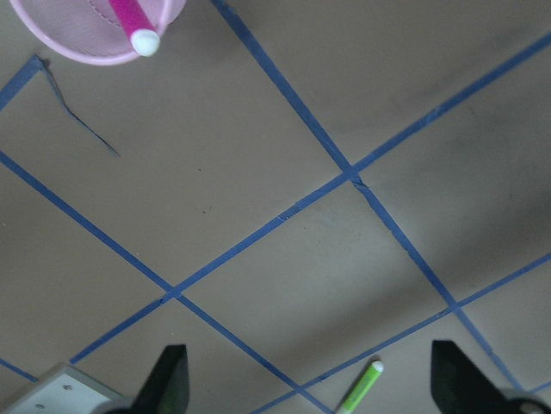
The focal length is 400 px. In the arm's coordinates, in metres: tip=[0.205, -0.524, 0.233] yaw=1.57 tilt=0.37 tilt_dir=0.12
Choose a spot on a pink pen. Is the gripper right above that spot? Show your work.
Pink pen: pixel (140, 32)
Where the gripper would land: (276, 151)
Gap right in the image ≈ -0.075 m
Gap up in the image ≈ 0.112 m
Image right, in the arm's axes = (cos(yaw), sin(yaw)) = (cos(1.57), sin(1.57)) = (0.001, 1.000)
Image up, in the arm's axes = (-sin(yaw), cos(yaw)) = (-1.000, 0.001)
Move = gap right × image right + gap up × image up = -0.075 × (0.001, 1.000) + 0.112 × (-1.000, 0.001) = (-0.112, -0.075) m
Goal = tip + move = (0.205, -0.524) + (-0.112, -0.075) = (0.093, -0.599) m
Length of the move = √((-0.112)² + (-0.075)²) = 0.135 m
Lined up (within 0.02 m)? 0.135 ≥ 0.02, so no
